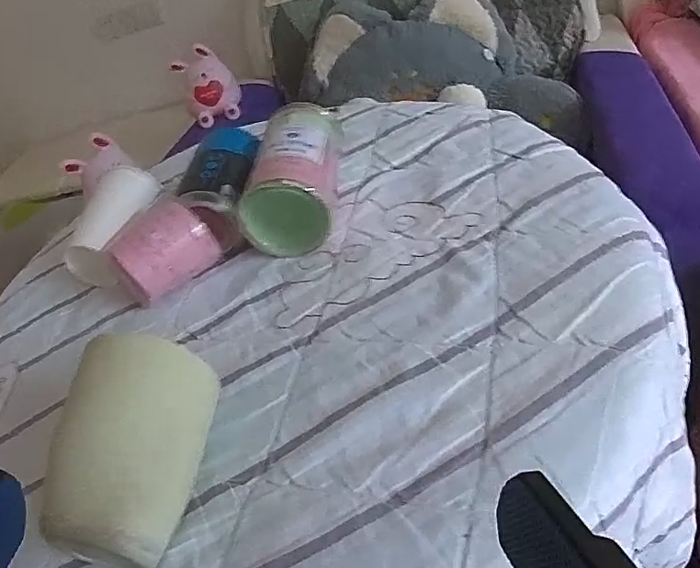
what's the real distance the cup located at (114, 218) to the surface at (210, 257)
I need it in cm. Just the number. 9.6
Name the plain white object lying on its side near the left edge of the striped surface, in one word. Cup
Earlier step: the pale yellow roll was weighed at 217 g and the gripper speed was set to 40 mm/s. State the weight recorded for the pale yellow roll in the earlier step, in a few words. 217 g
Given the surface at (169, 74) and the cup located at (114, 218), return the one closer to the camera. cup located at (114, 218)
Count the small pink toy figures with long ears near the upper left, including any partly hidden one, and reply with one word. Two
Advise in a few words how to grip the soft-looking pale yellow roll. Gently, around its middle
